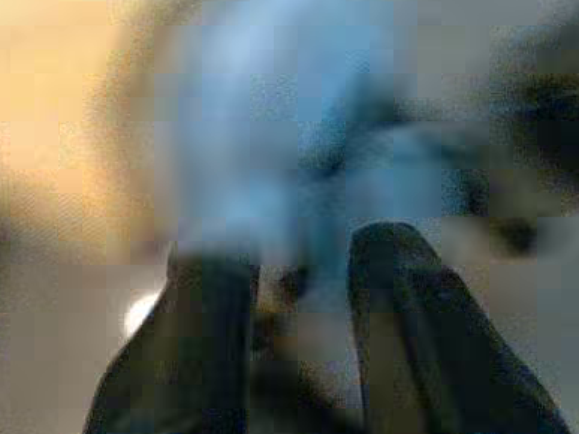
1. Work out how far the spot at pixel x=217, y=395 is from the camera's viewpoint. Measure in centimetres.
Somewhere near 6.3 centimetres.
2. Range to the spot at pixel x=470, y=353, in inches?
2.7 inches, roughly.
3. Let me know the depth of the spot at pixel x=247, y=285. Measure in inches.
The depth is 3.2 inches.
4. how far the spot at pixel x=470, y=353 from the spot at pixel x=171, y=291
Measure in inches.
roughly 1.4 inches
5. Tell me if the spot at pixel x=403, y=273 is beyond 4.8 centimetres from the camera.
yes
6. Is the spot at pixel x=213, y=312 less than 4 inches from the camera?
yes
